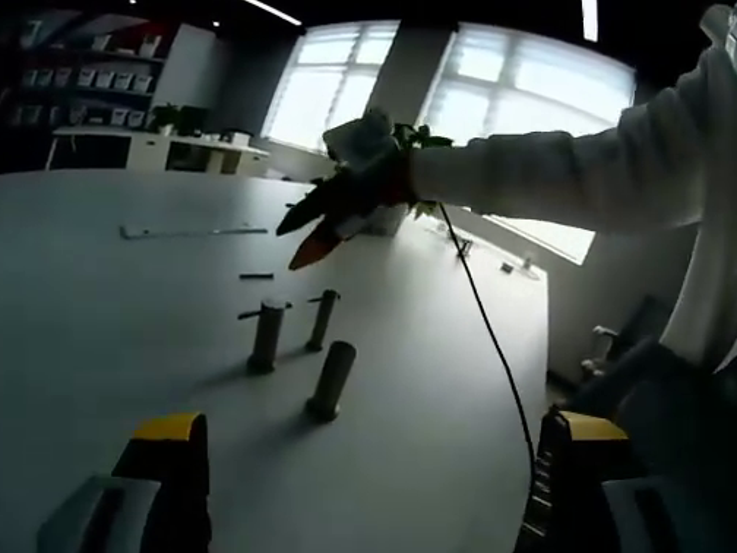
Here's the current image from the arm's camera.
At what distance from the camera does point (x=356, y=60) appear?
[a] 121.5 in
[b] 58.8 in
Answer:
[a]
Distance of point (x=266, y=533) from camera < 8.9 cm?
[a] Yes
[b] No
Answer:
[b]
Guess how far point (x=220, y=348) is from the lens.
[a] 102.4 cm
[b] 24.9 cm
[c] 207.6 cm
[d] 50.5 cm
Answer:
[b]
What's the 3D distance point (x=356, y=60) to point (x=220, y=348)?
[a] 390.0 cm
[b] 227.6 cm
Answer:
[a]
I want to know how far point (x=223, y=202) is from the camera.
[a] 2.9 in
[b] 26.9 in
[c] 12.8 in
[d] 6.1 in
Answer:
[b]
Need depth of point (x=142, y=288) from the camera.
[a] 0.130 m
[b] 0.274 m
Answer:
[b]
